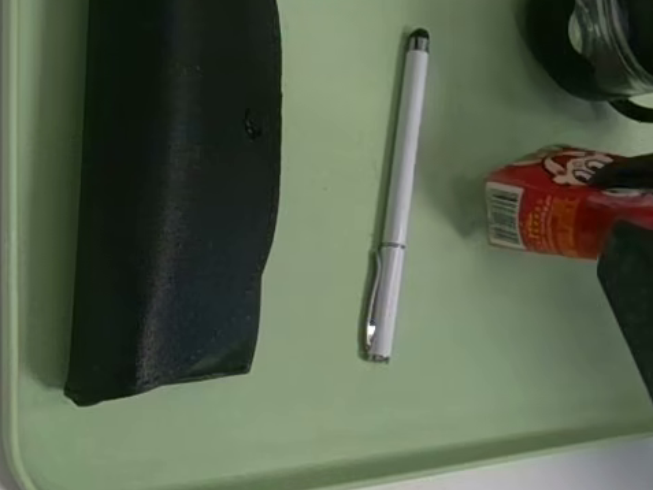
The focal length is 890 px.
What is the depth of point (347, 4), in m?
0.35
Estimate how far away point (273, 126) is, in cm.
29.3
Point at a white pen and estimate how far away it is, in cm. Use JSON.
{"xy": [388, 258], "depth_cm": 35.1}
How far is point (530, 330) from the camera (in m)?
0.41
